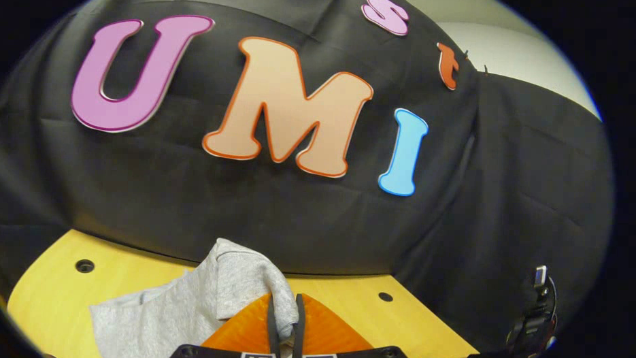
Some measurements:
If I'm looking through this camera, how far away is the point at (190, 246)? 41 centimetres
Depth of the point at (337, 144) from the viewer? 48 centimetres
which is nearer, the point at (300, 242) or the point at (474, 202) the point at (300, 242)
How far into the scene is the point at (183, 90), counting from the camera? 32 centimetres
What's the distance to the point at (207, 346) from the camera position? 6 centimetres
How long would a straight line from the point at (207, 346) to the point at (337, 144) be? 46 centimetres
the point at (342, 167) further than 30 centimetres from cam
(Y/N) Y
What's the distance between the point at (474, 202) and the point at (342, 167)? 59 centimetres
